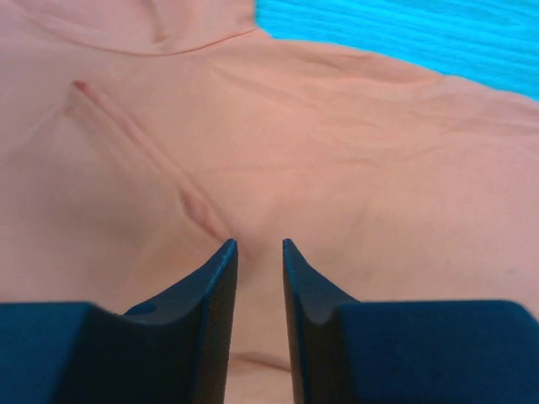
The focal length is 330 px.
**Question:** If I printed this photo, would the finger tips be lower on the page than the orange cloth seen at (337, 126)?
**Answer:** yes

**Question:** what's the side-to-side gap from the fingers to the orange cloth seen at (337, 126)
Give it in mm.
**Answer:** right: 49 mm

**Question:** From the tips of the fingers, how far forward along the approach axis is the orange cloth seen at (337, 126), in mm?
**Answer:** approx. 93 mm

